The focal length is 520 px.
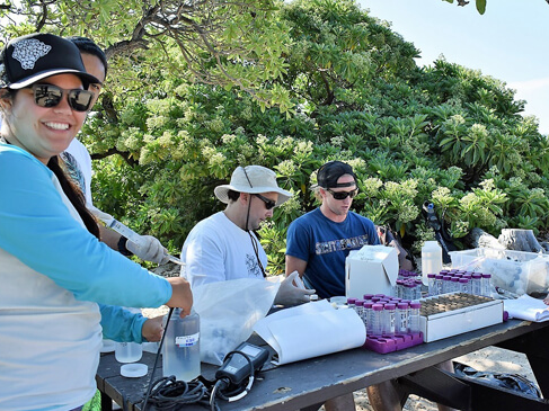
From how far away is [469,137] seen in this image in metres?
7.84

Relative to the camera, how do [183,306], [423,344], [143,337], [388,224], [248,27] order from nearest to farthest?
[183,306]
[143,337]
[423,344]
[248,27]
[388,224]

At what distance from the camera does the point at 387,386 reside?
8.99 feet

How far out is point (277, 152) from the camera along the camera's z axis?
7.33 m

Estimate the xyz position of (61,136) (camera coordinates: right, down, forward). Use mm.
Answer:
(-501, -162, 1270)

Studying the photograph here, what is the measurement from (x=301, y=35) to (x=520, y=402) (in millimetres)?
8279

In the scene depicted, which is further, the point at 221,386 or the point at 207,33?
the point at 207,33

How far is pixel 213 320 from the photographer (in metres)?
1.84

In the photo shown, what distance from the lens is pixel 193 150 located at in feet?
24.7

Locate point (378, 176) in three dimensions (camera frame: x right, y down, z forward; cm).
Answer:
(145, -41, 720)

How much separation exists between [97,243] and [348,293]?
62.5 inches

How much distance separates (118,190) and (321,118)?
3.63 metres

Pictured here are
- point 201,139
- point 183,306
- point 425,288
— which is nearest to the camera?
point 183,306

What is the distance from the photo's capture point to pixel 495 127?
827cm

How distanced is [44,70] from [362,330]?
1.29 m

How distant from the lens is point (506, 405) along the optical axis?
8.08 feet

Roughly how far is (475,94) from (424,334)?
900cm

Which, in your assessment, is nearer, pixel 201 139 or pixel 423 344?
pixel 423 344

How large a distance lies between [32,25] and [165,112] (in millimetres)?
2450

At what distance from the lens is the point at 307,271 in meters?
3.23

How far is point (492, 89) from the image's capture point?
9996mm

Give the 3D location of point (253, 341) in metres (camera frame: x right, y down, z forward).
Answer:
(-0.08, 0.52, 2.01)

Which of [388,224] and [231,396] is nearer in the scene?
[231,396]
